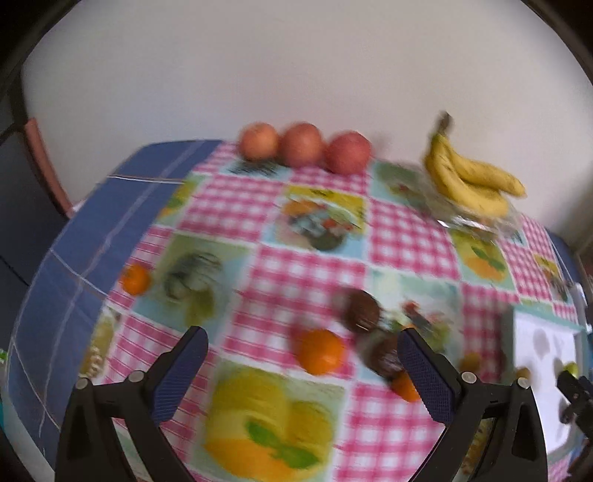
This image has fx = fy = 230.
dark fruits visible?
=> yes
